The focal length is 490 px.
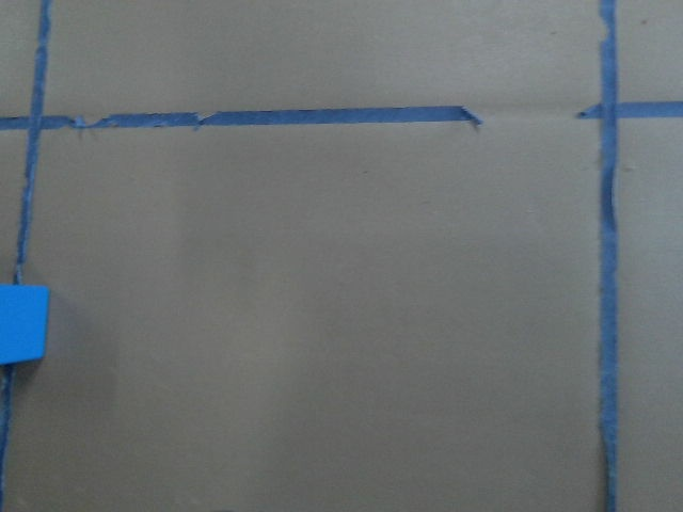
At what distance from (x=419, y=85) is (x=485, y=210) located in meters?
0.093

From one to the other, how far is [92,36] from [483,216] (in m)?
0.309

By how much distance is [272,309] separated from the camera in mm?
326

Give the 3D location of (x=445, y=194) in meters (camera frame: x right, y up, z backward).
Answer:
(0.066, 0.038, -0.318)

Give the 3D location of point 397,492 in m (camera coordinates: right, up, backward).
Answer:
(0.034, -0.147, -0.305)

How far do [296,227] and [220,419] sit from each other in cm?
13.6

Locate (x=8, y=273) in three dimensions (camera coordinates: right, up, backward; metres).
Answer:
(-0.240, -0.014, -0.353)

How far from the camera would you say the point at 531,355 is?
302 mm

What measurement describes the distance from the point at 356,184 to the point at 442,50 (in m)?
0.105

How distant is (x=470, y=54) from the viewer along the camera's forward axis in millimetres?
323

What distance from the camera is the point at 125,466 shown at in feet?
1.079

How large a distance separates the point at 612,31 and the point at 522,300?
7.12 inches

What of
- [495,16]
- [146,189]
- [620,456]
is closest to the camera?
[620,456]

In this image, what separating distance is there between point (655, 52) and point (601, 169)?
82mm

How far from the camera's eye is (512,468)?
29.8 cm

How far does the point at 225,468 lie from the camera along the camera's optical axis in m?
0.320

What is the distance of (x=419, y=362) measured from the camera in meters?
0.311

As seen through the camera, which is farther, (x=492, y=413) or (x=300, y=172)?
(x=300, y=172)

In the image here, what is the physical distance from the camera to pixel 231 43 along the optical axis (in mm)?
346

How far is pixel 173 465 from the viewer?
32.5 cm

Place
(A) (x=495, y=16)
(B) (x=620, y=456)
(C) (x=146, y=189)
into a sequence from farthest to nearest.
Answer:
(C) (x=146, y=189)
(A) (x=495, y=16)
(B) (x=620, y=456)

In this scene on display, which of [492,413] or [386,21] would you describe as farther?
[386,21]

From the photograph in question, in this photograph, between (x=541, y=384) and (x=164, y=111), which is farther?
(x=164, y=111)
